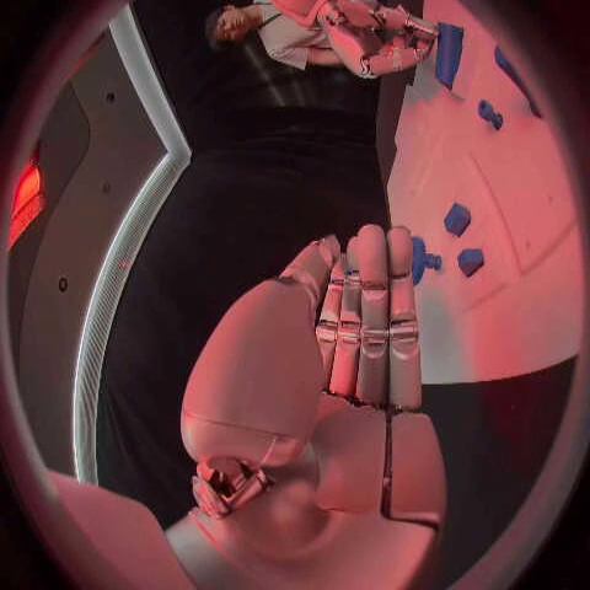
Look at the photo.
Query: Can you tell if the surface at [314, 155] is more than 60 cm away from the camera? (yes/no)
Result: Yes
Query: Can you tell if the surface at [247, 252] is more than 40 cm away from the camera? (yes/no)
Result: Yes
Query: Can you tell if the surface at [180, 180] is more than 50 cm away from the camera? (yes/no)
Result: Yes
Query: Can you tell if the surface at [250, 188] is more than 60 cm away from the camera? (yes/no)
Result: Yes
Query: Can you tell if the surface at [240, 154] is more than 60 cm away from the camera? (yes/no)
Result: Yes
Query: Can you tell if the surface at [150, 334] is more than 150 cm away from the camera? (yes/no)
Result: No
